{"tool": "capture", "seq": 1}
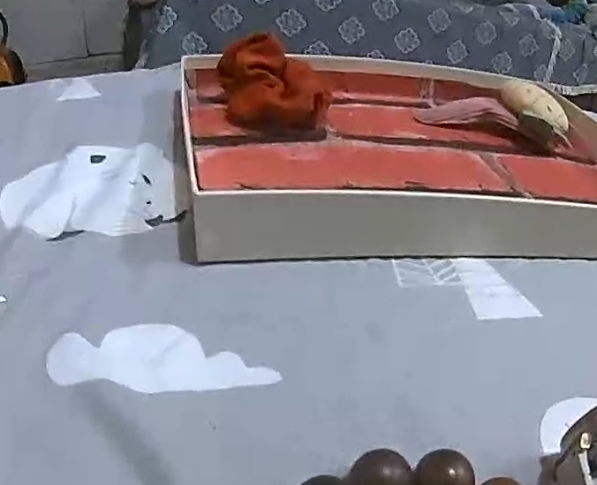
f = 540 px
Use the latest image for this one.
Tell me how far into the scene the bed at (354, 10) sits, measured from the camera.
151.5 centimeters
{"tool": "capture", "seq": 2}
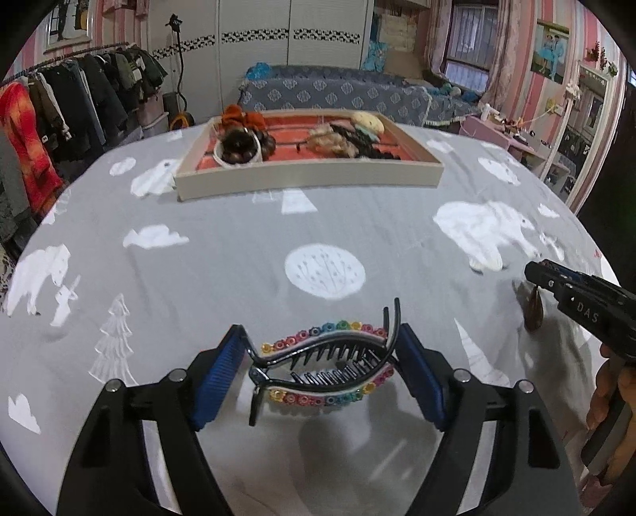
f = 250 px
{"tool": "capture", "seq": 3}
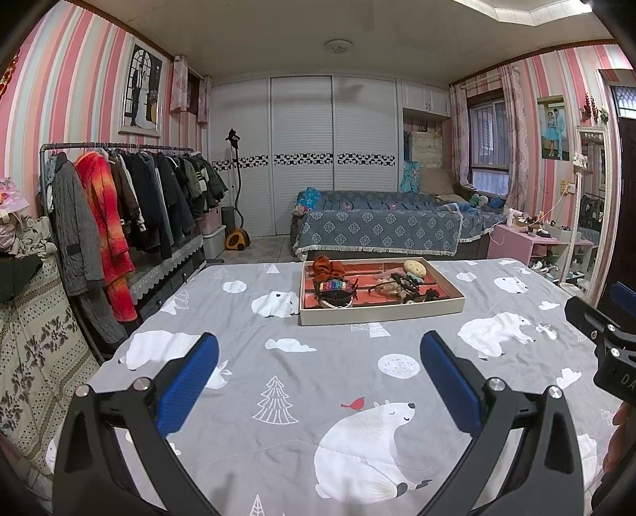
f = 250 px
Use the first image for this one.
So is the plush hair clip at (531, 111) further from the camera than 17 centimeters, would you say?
yes
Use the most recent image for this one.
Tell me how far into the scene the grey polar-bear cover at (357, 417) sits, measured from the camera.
24.7 centimeters
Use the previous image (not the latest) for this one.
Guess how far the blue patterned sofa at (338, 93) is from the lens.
130.4 centimeters
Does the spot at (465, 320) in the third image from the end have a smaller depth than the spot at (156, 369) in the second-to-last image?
no
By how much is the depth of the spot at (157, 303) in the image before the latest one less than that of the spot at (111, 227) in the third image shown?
73.6 centimeters
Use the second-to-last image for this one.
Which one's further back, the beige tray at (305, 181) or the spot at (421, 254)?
the beige tray at (305, 181)
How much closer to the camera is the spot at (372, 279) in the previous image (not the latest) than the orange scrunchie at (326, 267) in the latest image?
41.4 centimeters
